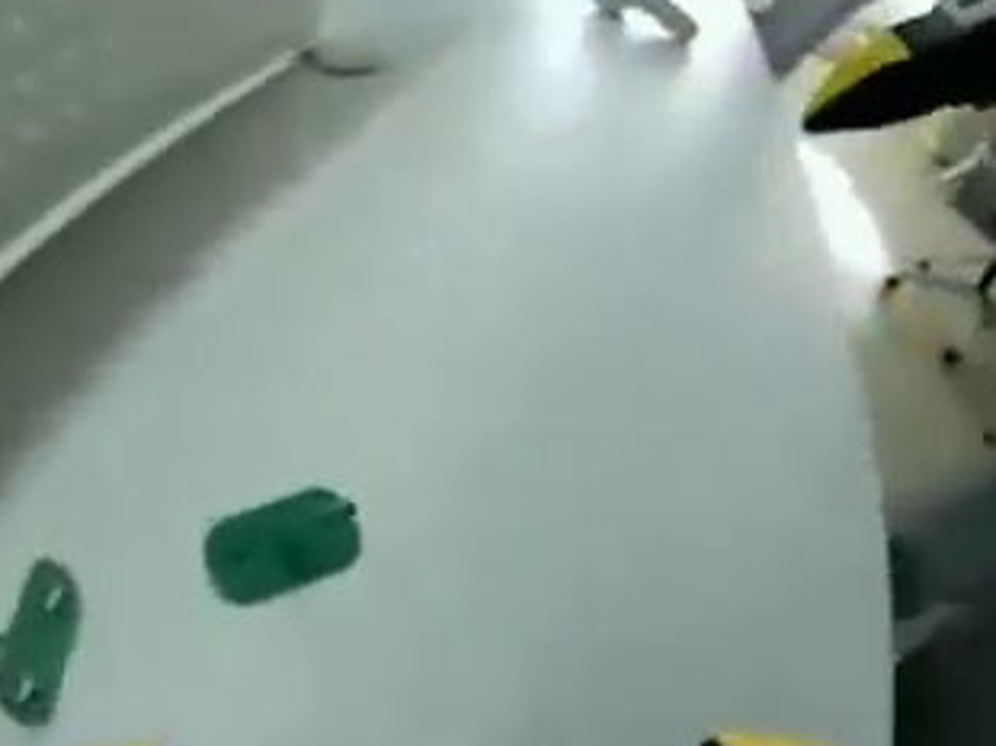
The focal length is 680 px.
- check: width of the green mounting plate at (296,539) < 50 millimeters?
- yes
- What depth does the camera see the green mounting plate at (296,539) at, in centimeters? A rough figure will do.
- 18 centimeters
